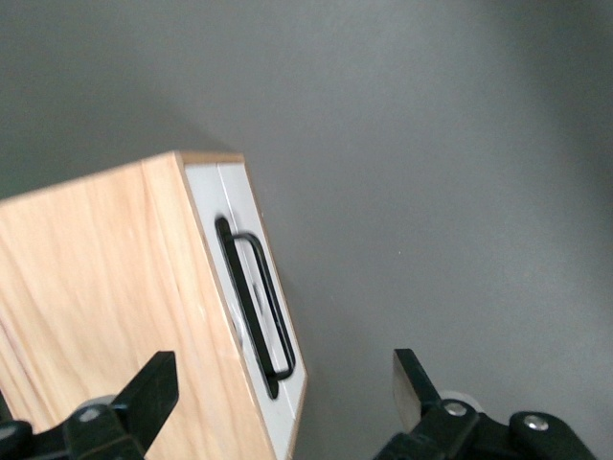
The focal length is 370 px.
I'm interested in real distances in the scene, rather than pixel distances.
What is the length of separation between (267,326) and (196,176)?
18.3 cm

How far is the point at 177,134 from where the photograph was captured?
20.45 inches

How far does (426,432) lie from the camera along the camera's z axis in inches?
3.67

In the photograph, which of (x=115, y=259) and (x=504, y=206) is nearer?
(x=115, y=259)

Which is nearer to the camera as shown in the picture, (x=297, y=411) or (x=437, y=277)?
(x=297, y=411)

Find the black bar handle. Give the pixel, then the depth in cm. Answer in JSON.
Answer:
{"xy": [254, 307], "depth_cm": 39.4}

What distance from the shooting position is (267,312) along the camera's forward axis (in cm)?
42.0

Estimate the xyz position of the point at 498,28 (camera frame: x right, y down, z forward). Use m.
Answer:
(0.232, -0.253, 0.451)

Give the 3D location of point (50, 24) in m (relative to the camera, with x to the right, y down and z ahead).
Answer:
(-0.357, -0.289, 0.508)

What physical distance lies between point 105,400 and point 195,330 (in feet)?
0.427

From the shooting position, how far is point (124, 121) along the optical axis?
524mm

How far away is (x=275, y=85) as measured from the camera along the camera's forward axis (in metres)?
0.492

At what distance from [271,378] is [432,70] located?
0.419 m

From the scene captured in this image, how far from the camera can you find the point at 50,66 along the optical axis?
1.706 feet

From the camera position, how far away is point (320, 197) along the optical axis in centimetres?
51.6

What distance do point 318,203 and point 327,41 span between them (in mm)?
210

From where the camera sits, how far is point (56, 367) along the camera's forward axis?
0.368 m

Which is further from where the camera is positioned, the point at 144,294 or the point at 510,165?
the point at 510,165
